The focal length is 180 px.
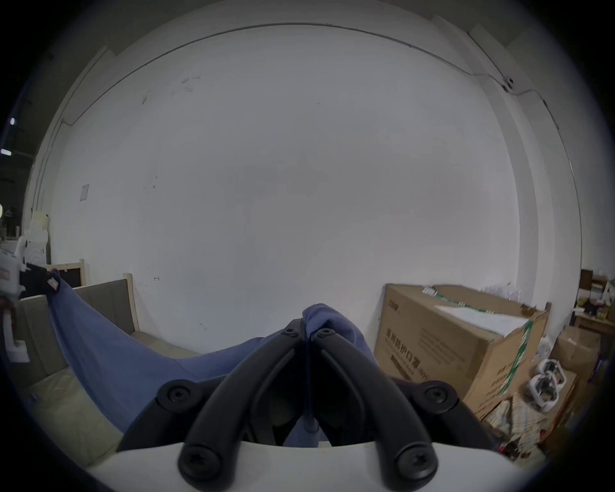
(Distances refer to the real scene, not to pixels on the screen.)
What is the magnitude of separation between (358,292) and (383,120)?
37.05 inches

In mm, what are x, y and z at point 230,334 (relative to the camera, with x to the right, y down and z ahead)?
(-402, 459, 831)

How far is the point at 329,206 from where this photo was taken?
81.8 cm

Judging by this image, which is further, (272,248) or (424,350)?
(272,248)

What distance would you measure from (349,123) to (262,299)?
100.0 cm

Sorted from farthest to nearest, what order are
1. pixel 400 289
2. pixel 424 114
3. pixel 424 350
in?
pixel 424 114
pixel 400 289
pixel 424 350

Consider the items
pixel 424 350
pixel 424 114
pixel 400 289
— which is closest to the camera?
pixel 424 350

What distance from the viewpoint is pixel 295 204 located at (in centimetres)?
81.8

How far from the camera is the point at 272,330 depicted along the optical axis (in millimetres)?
832

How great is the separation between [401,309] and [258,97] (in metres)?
1.32

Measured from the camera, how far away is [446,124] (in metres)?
0.80

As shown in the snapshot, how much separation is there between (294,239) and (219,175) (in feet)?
1.66

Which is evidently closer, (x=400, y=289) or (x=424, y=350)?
(x=424, y=350)

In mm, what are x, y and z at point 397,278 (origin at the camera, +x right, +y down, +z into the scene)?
(447, 156, 828)

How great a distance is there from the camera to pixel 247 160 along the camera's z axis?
813mm

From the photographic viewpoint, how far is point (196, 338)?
32.67 inches

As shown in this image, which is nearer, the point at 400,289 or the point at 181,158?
the point at 400,289

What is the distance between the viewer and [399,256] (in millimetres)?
824

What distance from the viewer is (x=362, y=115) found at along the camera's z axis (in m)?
0.81

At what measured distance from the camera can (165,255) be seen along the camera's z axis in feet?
2.70

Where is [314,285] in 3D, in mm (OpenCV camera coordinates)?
(31, 180, 828)

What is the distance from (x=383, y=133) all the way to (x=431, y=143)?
0.33 meters

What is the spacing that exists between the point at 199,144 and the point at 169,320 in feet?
3.42
